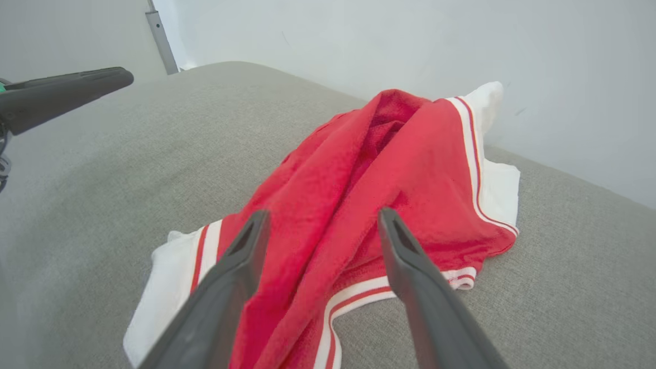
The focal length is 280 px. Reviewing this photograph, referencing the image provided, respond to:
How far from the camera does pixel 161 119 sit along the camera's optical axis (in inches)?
14.24

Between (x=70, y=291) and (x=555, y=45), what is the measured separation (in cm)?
59.8

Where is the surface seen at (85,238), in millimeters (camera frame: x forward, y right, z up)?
(236, -213, -47)

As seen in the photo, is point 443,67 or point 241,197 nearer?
point 241,197

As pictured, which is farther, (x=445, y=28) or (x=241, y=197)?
(x=445, y=28)

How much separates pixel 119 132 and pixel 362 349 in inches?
14.76

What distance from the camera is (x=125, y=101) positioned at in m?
0.406

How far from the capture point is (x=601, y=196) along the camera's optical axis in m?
0.282

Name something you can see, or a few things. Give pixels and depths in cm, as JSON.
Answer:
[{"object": "metal post", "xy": [159, 32], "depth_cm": 94.6}]

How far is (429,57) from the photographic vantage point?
0.501 metres

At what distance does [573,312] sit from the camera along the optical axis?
16.8 cm

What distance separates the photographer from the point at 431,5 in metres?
0.468

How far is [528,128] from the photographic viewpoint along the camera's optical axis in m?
0.434

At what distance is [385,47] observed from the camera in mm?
552

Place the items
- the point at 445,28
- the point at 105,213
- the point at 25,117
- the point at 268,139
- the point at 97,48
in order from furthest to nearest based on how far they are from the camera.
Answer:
1. the point at 97,48
2. the point at 445,28
3. the point at 268,139
4. the point at 105,213
5. the point at 25,117

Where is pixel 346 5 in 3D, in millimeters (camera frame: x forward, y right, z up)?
(570, 36, 351)

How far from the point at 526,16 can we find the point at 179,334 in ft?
1.713
